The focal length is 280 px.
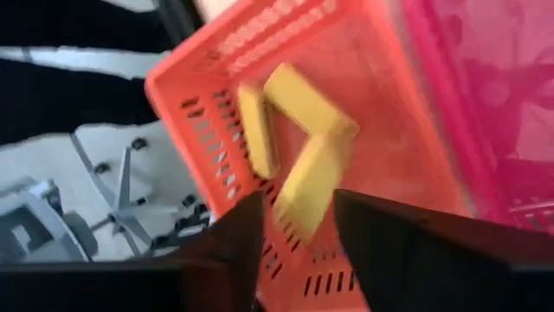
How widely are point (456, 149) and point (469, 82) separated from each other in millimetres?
56

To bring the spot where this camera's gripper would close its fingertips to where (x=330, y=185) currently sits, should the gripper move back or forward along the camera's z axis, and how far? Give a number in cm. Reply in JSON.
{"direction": "forward", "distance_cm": 4.0}

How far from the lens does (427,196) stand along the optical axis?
6.26 inches

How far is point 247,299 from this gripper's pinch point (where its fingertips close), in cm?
4.3

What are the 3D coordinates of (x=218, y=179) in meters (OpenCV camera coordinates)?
(-0.033, 0.014, 0.160)

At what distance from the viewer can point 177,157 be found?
1355 millimetres

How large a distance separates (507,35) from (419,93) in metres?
0.07

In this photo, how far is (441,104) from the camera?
9.8cm

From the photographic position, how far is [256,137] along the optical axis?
6.66 inches

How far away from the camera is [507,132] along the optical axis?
0.14 metres

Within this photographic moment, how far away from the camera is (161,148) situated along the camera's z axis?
54.33 inches

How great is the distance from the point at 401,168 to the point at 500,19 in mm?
82

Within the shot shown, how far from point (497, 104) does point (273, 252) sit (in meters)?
0.14

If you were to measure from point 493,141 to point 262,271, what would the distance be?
137 mm

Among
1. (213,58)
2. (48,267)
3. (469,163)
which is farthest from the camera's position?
(213,58)

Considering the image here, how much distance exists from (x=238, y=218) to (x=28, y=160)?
2453 millimetres

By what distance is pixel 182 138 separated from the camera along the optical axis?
148 millimetres

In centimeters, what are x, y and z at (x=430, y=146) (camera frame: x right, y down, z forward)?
(5.8, -0.3, 10.4)

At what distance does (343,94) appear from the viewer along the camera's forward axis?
0.16 metres

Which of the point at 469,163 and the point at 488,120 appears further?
the point at 488,120

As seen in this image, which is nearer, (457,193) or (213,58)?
(457,193)

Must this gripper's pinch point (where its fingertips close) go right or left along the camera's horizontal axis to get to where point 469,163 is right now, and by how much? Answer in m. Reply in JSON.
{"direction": "right", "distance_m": 0.057}

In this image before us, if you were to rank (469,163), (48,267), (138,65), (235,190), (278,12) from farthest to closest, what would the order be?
(138,65) → (235,190) → (278,12) → (469,163) → (48,267)

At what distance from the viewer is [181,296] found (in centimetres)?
4.0

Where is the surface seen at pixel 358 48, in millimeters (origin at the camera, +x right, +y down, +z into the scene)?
(44, -57, 150)

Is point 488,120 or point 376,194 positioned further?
point 376,194

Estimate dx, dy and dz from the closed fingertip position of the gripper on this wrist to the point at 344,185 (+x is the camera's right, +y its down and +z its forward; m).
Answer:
(0.032, 0.001, 0.069)
